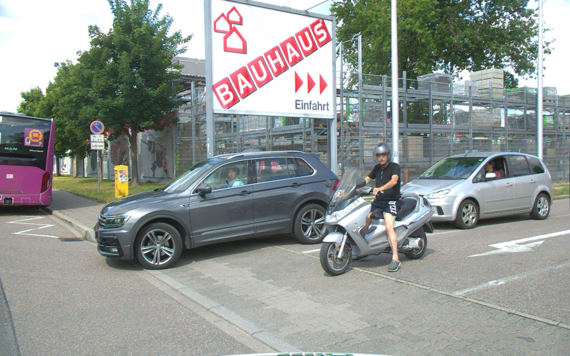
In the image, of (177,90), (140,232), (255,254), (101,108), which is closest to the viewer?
(140,232)

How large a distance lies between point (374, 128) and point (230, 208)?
977 cm

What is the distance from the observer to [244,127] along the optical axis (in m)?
21.3

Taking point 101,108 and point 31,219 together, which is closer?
point 31,219

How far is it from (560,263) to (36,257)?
26.8 ft

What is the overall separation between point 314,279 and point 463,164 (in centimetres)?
746

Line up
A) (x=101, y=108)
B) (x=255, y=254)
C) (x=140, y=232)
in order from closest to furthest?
(x=140, y=232), (x=255, y=254), (x=101, y=108)

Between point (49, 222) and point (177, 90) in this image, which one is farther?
point (177, 90)

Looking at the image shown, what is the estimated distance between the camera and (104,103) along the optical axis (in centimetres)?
2374

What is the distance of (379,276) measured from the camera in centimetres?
610

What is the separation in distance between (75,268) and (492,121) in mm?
18742

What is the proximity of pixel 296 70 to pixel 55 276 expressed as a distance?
8.93 meters

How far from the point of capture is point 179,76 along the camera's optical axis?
25.2 meters

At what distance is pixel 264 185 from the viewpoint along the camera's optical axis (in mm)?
8126

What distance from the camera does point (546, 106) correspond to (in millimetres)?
22755

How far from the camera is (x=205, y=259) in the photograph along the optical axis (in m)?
7.83

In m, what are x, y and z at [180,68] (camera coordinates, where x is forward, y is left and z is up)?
(24.92, 5.66, 5.29)

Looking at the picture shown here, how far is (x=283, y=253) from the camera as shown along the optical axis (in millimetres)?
7681

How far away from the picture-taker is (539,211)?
11.4 meters

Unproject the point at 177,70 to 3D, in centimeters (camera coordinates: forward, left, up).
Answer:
(2590, 607, 539)

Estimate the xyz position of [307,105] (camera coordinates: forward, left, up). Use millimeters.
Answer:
(13984, -513, 1935)

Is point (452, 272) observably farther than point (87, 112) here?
No

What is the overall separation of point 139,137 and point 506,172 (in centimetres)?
2669
